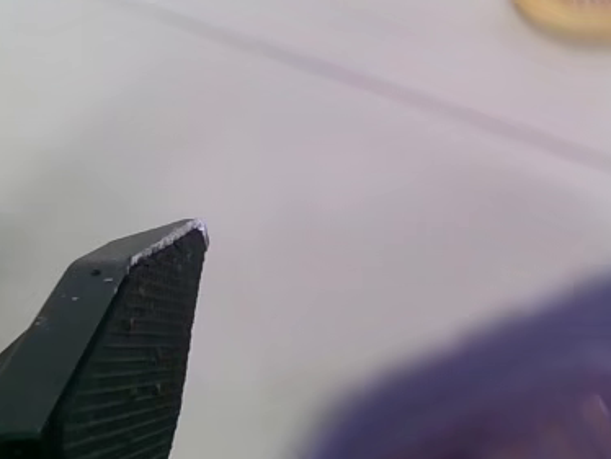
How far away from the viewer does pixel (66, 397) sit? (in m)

About 0.062 m

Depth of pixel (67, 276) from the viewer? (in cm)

About 7.6 cm

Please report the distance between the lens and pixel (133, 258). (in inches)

About 3.0 in

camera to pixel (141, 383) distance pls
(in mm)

About 77 mm

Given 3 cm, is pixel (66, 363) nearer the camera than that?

No

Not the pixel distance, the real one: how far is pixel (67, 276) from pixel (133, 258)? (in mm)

About 7 mm

